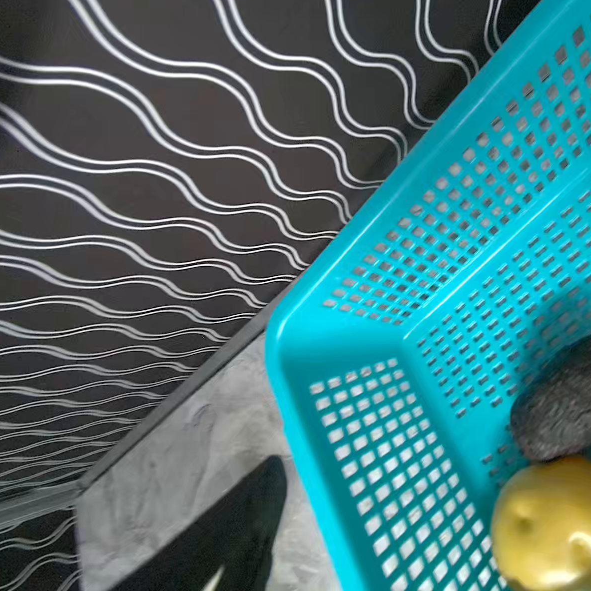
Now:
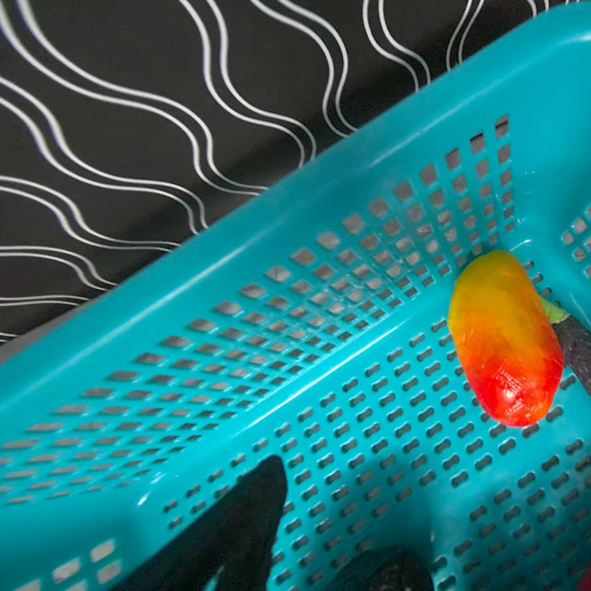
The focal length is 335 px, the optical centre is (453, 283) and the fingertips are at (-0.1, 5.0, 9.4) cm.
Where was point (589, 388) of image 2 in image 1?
out of view
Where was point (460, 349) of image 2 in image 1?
out of view
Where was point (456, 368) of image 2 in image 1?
out of view
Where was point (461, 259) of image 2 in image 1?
out of view
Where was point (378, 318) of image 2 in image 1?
[542, 189]
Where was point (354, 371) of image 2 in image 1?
[535, 231]
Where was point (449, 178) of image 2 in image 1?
out of view
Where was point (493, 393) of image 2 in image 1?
out of view
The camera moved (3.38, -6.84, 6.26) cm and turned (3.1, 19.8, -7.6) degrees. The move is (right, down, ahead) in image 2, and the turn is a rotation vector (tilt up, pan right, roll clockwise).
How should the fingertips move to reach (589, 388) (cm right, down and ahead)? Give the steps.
Match in image 1: out of view, so can't triangulate
Estimated depth ≈ 16.4 cm
Right of the camera ≈ 6.7 cm
Down from the camera ≈ 4.9 cm
Offset = (right, down, depth) - fingertips = (6.7, 4.9, 16.4) - (-0.1, 5.0, 9.4) = (6.8, -0.1, 7.0) cm
If I closed now, would that point be between the fingertips? no
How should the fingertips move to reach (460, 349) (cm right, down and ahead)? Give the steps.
Match in image 1: out of view, so can't triangulate
Estimated depth ≈ 16.3 cm
Right of the camera ≈ 0.4 cm
Down from the camera ≈ 3.0 cm
Offset = (right, down, depth) - fingertips = (0.4, 3.0, 16.3) - (-0.1, 5.0, 9.4) = (0.5, -2.0, 6.9) cm
If I closed now, would that point be between the fingertips? no
